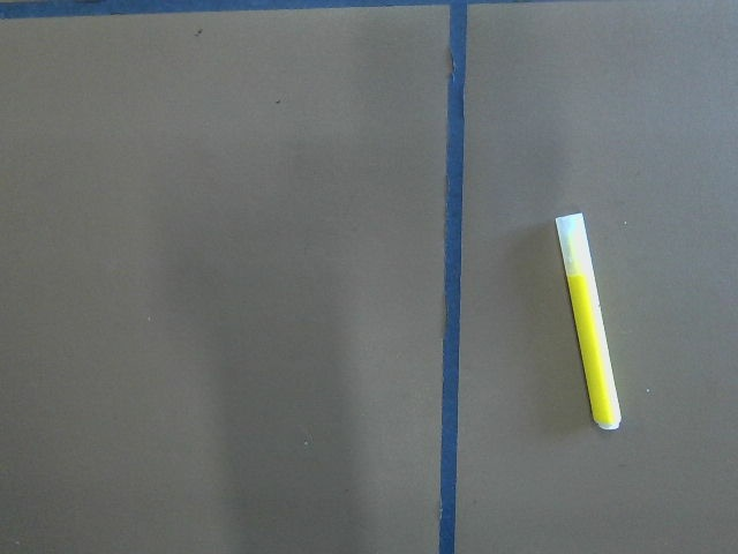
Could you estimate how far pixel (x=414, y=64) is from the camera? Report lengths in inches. 12.7 in
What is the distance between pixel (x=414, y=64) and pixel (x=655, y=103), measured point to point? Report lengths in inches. 5.7 in
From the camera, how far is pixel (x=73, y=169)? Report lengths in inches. 13.5 in
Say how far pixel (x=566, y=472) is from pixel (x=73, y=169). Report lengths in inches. 14.6 in
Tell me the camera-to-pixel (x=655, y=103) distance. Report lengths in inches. 12.4 in
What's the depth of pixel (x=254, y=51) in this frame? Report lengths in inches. 12.9 in
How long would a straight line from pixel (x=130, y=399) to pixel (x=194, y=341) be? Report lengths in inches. 2.4 in
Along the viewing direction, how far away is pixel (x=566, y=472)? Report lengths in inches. 13.3 in
